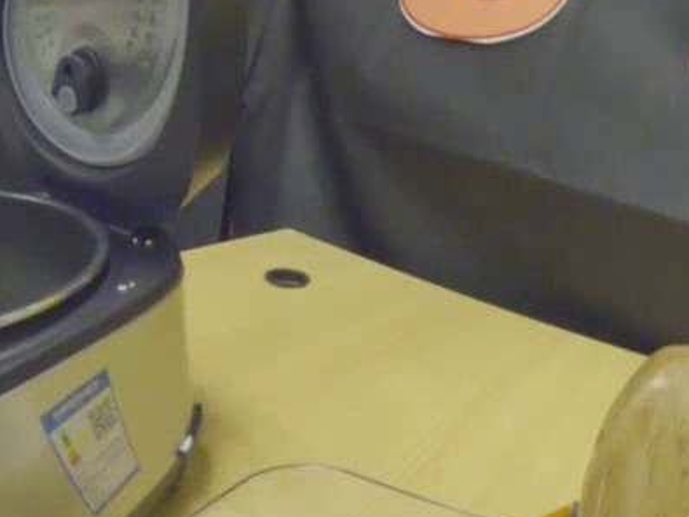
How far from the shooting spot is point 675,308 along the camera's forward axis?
574 millimetres

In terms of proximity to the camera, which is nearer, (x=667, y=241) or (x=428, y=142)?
(x=667, y=241)

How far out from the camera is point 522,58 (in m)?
0.690

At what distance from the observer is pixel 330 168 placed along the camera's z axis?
983 mm

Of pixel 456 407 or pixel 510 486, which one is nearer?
pixel 510 486

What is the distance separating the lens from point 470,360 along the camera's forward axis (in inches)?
21.14

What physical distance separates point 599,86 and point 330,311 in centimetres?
43.1

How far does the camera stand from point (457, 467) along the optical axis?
1.193 feet

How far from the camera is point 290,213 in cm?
108.4

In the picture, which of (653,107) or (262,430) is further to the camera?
(653,107)

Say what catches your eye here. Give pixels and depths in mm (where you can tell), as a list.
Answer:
- wooden spoon (656, 477): 82 mm
- rice cooker (4, 388)
- tabletop (405, 353): 543 mm

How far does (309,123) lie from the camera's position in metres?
1.016

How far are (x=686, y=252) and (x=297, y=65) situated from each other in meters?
0.792

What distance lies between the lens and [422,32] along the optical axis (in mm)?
808

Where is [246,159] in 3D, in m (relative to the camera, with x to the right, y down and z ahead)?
(-0.204, -0.213, 1.114)

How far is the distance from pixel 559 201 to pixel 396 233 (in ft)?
0.914

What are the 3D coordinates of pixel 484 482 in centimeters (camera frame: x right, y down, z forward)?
(8.2, 16.6, 34.5)

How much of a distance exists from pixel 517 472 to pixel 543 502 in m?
0.035
